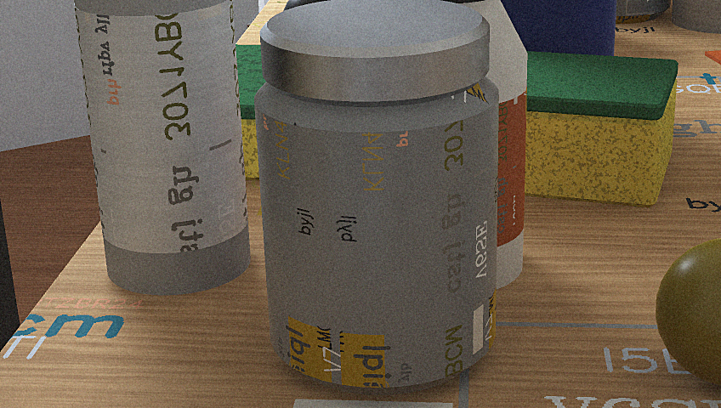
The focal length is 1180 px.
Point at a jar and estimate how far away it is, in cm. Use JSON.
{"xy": [378, 191], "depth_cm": 29.4}
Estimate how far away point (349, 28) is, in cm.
30.3
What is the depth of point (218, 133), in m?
0.373
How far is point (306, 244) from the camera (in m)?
0.306
